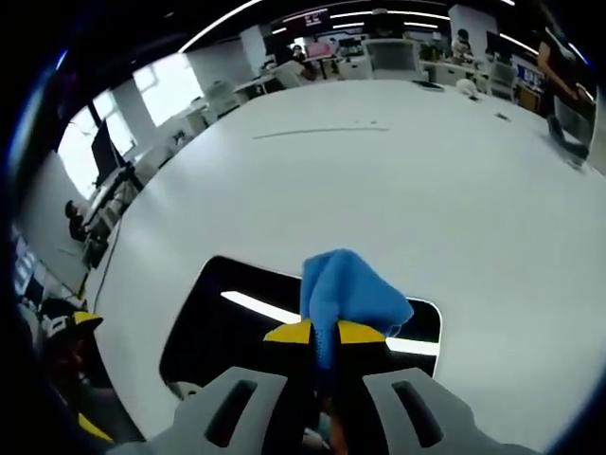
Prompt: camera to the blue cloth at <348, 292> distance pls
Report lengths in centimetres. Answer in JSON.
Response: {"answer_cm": 11.3}

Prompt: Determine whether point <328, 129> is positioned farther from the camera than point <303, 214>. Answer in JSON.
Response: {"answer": true}

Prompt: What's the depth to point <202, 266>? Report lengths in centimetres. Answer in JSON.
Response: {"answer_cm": 20.3}

